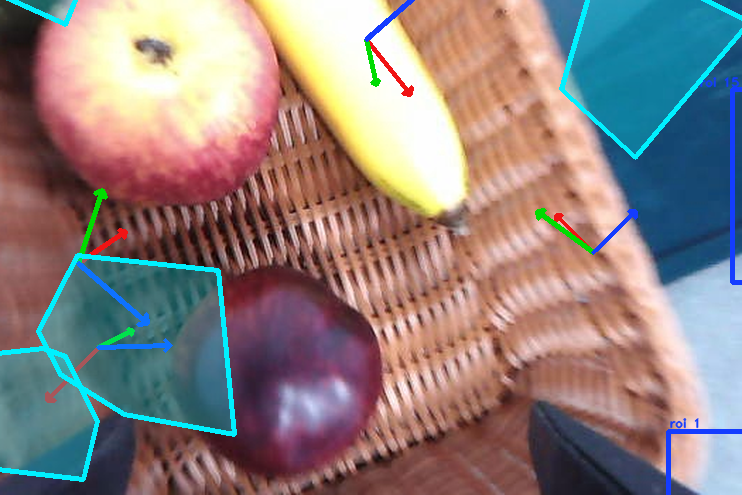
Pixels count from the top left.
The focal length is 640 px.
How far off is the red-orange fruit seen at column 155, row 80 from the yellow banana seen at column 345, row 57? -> 6.6 centimetres
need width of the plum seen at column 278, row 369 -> 5.9 centimetres
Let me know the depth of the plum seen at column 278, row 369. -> 17.1 centimetres
